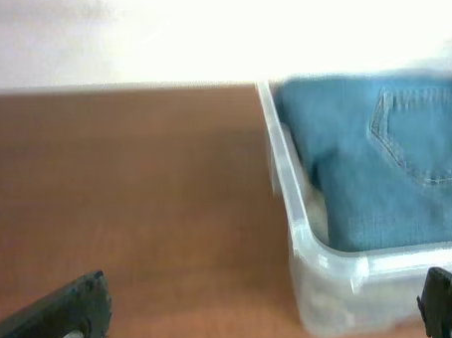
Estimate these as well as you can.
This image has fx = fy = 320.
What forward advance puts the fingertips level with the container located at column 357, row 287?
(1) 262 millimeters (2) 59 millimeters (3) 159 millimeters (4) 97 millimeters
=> (2)
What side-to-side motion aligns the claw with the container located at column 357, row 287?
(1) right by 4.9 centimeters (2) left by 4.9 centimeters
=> (1)
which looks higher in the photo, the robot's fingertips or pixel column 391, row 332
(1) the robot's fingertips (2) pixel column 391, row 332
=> (1)
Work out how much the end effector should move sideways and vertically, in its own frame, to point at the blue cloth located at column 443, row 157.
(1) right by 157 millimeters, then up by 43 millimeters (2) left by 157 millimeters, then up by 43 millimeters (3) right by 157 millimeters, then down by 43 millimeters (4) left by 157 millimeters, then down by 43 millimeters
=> (3)
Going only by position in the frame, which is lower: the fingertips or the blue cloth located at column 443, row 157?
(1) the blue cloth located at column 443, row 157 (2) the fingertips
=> (2)
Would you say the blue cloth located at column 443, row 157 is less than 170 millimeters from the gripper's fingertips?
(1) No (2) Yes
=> (1)
